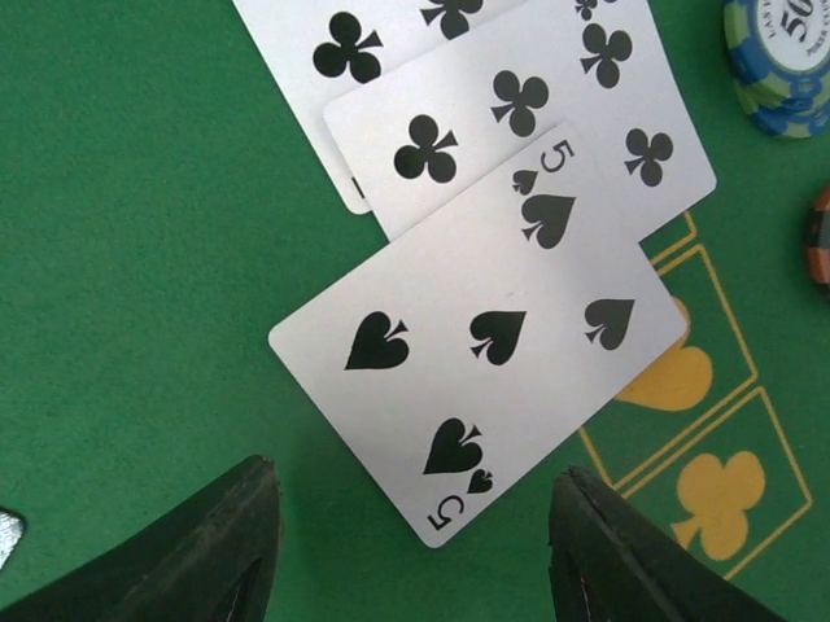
> If I push the chip at column 776, row 38 from its right side, will it move away from the centre or toward the centre of the photo?
toward the centre
> Is a leftward move in the image the correct choice for getting from the card at column 462, row 353 to the chip at column 776, row 38?
no
